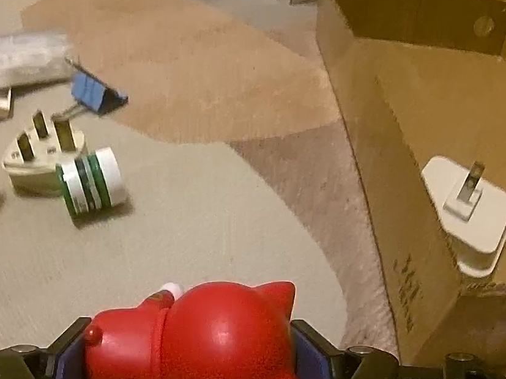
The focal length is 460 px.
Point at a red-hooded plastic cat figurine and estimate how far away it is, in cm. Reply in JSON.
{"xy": [211, 351], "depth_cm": 10.6}
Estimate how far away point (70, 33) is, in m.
0.427
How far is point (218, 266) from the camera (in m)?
0.225
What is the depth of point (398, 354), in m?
0.185
